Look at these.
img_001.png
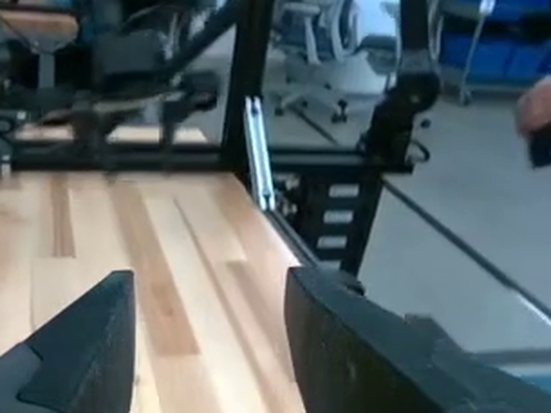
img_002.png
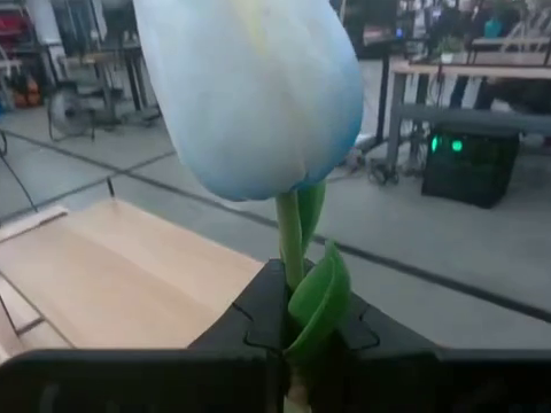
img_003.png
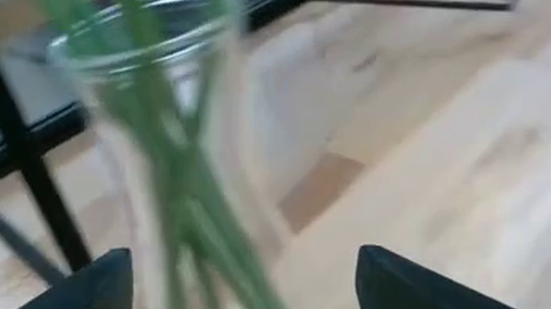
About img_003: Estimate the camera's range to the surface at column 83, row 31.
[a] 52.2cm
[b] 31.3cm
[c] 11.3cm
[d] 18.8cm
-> c
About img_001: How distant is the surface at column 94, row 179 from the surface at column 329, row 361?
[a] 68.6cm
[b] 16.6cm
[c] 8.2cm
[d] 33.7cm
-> a
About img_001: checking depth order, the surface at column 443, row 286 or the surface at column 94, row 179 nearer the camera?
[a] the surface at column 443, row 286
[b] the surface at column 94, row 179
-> b
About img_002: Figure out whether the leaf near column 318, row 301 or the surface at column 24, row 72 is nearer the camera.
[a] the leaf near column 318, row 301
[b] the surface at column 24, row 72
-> a
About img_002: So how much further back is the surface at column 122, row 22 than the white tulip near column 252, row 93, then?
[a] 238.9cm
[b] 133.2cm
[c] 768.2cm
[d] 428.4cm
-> d
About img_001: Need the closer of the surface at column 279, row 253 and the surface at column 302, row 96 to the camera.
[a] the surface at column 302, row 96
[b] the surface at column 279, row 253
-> b
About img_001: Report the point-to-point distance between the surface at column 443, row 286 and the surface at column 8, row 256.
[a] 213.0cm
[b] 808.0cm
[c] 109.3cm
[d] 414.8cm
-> a
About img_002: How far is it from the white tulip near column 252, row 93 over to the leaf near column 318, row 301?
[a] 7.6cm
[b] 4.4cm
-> b
